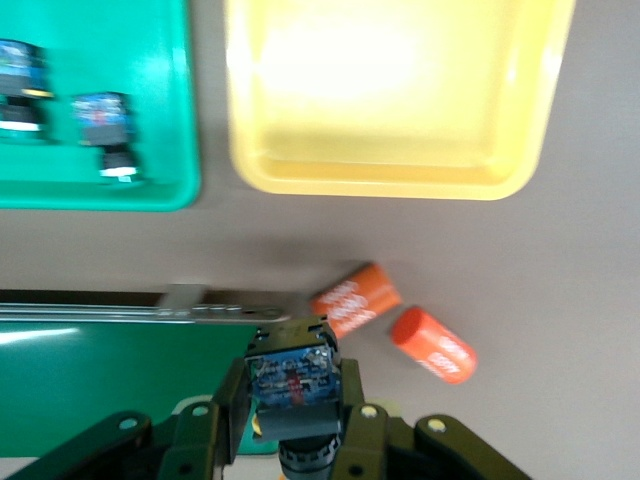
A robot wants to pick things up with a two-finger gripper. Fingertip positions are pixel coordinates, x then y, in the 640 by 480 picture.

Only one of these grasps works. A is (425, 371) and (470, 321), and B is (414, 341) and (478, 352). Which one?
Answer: A

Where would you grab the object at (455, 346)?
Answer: [[395, 347], [467, 327]]

